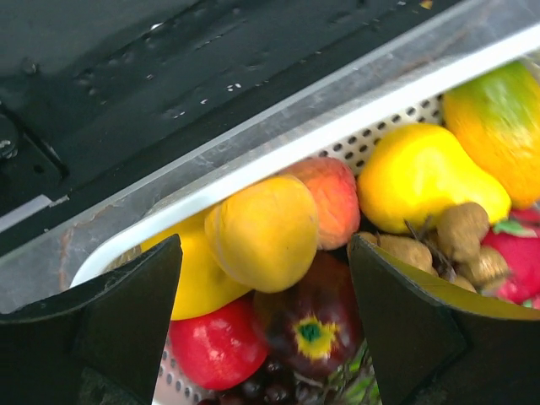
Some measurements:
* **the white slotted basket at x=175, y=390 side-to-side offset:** left: 6.8 centimeters
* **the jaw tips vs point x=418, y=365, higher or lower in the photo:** higher
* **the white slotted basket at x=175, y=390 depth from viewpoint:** 24.3 centimeters
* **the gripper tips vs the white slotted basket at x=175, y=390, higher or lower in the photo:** higher
